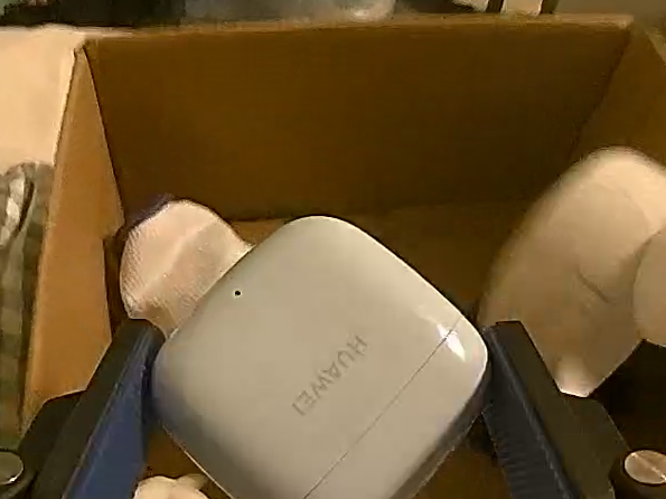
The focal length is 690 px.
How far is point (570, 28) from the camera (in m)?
0.254
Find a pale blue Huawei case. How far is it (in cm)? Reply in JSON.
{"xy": [319, 380], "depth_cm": 10.1}
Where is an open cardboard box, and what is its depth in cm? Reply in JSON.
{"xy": [347, 90], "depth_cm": 26.4}
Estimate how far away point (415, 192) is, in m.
0.317
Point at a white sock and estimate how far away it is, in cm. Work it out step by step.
Position in the image: (174, 251)
Edge pixels: (125, 310), (213, 212)
Size in pixels = √((213 - 125)² + (310 - 212)²) = 132 px
Real size ≈ 5.0 cm
Distance = focal length · real size / size in pixels = 690 · 5.0 / 132 = 26.1 cm
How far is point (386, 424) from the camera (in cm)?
9.8
